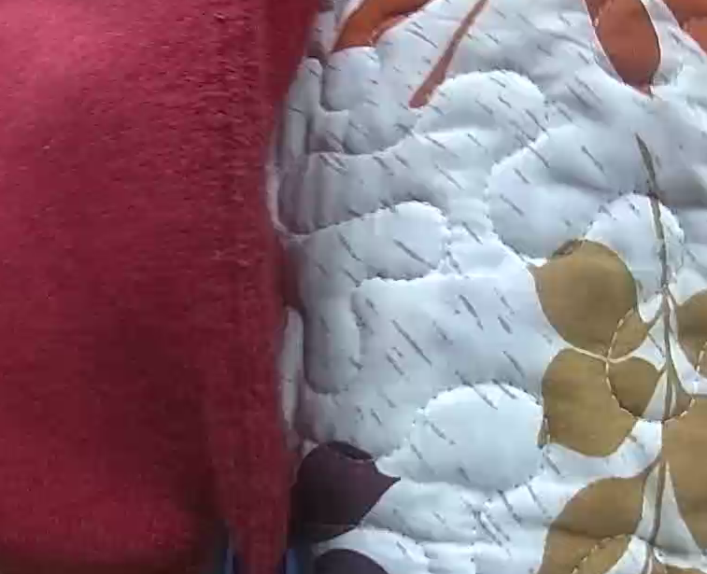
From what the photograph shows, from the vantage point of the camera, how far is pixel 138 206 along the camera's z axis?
0.415 feet

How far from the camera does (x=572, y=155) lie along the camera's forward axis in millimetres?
106

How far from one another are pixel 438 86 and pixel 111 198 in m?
0.08

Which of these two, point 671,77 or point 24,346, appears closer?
point 671,77

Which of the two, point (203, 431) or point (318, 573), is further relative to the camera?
point (203, 431)

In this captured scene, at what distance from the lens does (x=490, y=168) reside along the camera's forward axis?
0.11 m

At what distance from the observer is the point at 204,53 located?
0.13m

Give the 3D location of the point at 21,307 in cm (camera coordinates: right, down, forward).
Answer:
(-8.7, 0.2, 13.5)

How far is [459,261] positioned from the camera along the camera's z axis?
0.11m

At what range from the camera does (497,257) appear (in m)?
0.11

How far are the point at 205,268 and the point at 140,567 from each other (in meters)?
0.07

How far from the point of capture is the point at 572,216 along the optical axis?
0.10 m

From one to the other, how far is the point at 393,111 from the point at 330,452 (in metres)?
0.07

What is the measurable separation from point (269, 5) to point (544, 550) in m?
0.14

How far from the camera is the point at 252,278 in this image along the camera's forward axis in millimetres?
117

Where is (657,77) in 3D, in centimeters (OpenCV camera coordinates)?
(6.3, -4.5, 10.1)

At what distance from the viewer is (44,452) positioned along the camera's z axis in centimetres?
13.0

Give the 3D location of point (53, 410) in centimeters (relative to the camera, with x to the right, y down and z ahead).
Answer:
(-7.7, 3.0, 13.1)

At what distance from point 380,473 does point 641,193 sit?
74 mm

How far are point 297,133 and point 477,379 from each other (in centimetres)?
7.2

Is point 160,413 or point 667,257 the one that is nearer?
point 667,257
